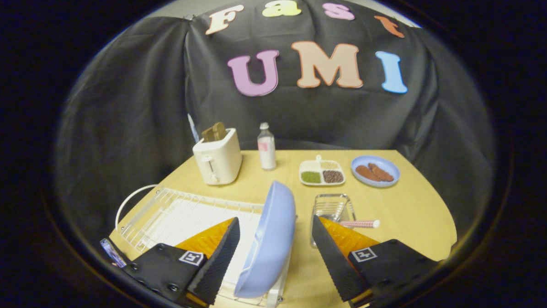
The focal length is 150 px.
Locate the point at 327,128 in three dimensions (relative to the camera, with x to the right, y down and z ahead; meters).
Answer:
(0.300, -0.167, 0.782)

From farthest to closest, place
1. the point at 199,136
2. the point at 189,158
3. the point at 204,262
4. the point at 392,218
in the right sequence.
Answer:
the point at 199,136, the point at 189,158, the point at 392,218, the point at 204,262

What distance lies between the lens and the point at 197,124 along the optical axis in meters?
0.849

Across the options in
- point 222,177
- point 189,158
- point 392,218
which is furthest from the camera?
point 189,158

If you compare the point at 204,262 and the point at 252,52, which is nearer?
the point at 204,262

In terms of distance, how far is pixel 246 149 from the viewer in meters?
0.932

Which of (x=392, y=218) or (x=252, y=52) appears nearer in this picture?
(x=392, y=218)

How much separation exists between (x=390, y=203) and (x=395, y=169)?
19.3 cm

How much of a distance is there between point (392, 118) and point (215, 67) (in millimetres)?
1047

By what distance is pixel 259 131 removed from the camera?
874 millimetres

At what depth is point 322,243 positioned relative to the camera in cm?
9.8

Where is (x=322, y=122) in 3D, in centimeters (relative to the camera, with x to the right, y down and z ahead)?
(26.6, -20.2, 77.5)

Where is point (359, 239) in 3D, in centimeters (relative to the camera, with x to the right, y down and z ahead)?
(6.6, 7.4, 8.2)

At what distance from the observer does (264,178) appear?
530 millimetres

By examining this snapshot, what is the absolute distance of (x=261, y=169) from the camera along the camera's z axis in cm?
58.9

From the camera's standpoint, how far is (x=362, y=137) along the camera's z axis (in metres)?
0.739

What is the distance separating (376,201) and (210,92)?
980 mm

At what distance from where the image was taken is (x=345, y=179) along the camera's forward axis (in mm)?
470

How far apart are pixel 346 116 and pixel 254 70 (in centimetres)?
57.6

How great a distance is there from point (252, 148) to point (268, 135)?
16.45 inches

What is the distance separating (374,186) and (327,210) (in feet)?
0.815

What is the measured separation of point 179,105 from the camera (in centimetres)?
72.9

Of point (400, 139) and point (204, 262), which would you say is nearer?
point (204, 262)
